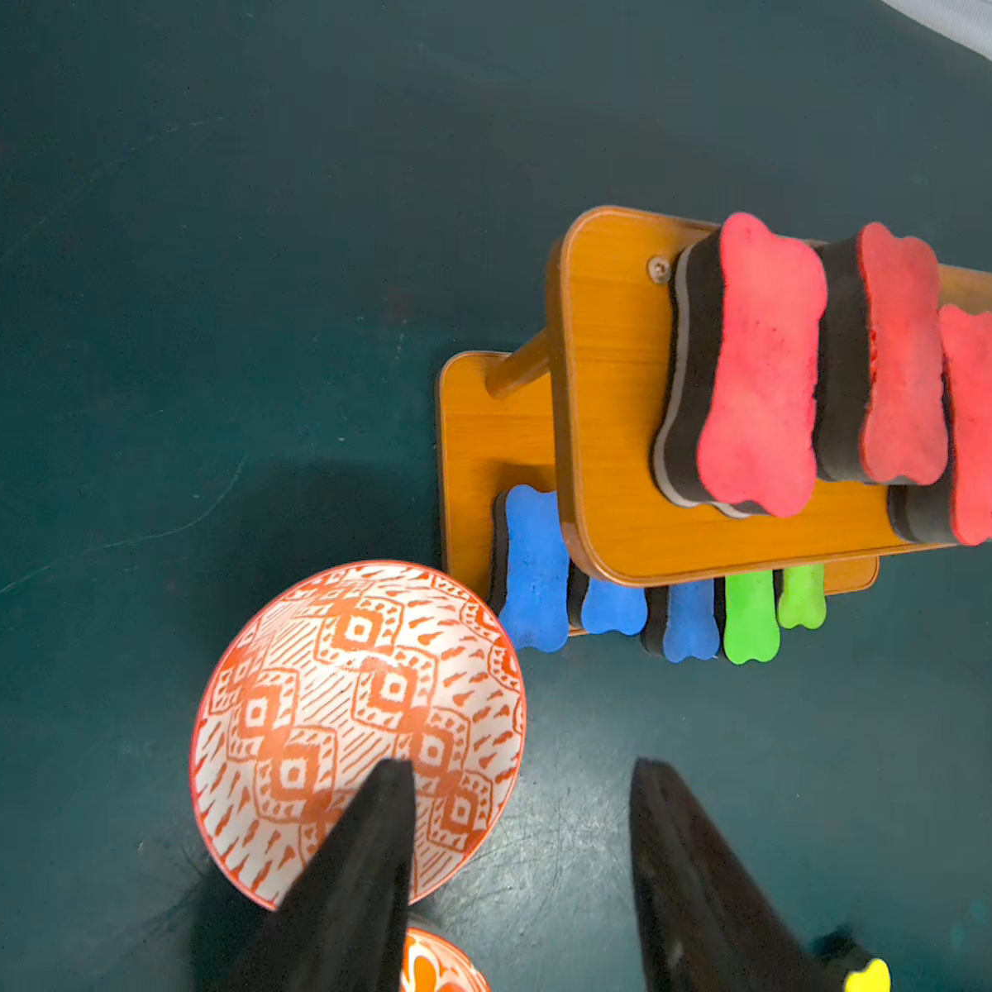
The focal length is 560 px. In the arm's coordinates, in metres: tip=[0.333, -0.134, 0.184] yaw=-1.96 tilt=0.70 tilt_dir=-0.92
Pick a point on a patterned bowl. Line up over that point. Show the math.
Patterned bowl: pixel (370, 670)
Where the gripper would land: (382, 649)
Error right in the picture ≈ -0.004 m
Error up in the picture ≈ -0.008 m
Picture right, in the arm's axes = (cos(yaw), sin(yaw)) = (cos(-1.96), sin(-1.96)) = (-0.379, -0.925)
Picture up, in the arm's axes = (-sin(yaw), cos(yaw)) = (0.925, -0.379)
Move = error right × picture right + error up × picture up = -0.004 × (-0.379, -0.925) + (-0.008) × (0.925, -0.379) = (-0.006, 0.007) m
Target = tip + move = (0.333, -0.134) + (-0.006, 0.007) = (0.327, -0.127) m
Length of the move = √((-0.006)² + 0.007²) = 0.009 m
Lined up before the move (within 0.02 m)? 0.009 < 0.02, so yes
